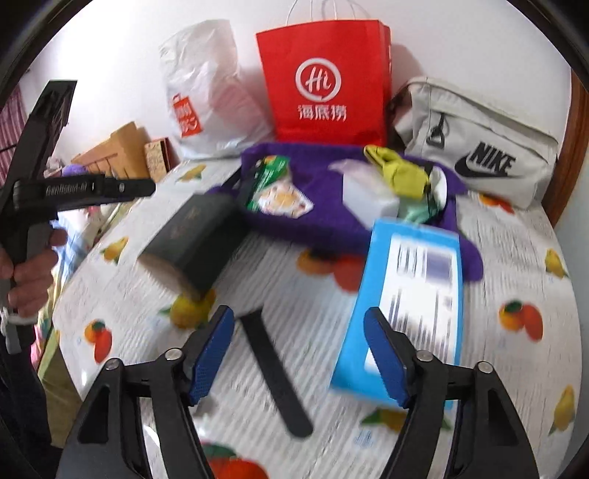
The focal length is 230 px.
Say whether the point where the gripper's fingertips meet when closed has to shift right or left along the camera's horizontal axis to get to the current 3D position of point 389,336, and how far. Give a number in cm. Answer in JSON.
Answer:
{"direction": "right", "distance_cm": 3.6}

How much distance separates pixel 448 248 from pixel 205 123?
46.1 cm

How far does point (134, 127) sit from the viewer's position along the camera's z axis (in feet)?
2.18

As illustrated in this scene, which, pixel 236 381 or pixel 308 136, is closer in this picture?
pixel 236 381

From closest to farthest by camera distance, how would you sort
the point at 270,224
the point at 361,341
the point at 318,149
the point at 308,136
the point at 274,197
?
the point at 361,341
the point at 270,224
the point at 274,197
the point at 318,149
the point at 308,136

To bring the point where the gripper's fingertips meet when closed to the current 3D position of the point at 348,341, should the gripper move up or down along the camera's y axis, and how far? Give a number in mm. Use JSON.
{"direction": "down", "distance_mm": 23}

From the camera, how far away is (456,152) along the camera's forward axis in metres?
0.28

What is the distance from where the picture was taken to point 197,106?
1.142ft

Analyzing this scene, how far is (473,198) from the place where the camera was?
0.30m

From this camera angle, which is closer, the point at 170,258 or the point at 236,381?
the point at 236,381

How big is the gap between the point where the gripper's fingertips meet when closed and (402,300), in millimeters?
76

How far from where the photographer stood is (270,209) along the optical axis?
30.0 cm

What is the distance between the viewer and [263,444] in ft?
0.44

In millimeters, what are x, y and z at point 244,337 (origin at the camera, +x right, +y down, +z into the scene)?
(-54, 85, 206)

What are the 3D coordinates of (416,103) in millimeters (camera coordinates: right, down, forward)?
(200, -251, 289)

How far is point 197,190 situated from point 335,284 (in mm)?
329

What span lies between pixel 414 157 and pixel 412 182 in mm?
152

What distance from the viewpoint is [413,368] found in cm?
6.6

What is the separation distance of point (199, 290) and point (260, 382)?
115mm

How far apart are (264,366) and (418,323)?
13.5 cm

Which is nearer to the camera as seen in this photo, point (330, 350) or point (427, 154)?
point (330, 350)

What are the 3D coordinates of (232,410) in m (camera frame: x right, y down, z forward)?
(-0.058, 0.140, 0.157)

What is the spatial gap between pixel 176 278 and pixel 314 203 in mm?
209

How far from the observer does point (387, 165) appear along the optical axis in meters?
0.22

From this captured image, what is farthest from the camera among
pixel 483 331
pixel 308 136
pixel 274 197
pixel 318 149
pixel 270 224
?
pixel 308 136

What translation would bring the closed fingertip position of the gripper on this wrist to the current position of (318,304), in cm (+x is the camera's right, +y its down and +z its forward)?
(1.8, 1.7, 9.2)

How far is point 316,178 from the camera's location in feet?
1.19
